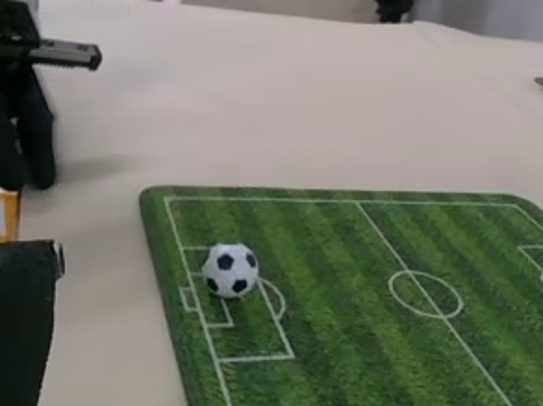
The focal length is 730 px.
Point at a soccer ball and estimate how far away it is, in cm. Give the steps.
Location: (230, 267)
Opposite edges: (202, 270), (258, 270)
Apparent size = 258 - 202 = 56 px
Real size: about 2.3 cm
Depth = focal length * real size / apparent size = 730 * 2.3 / 56 = 30.0 cm
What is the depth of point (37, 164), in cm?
35.7
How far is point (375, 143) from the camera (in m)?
0.49
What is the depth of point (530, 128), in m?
0.58
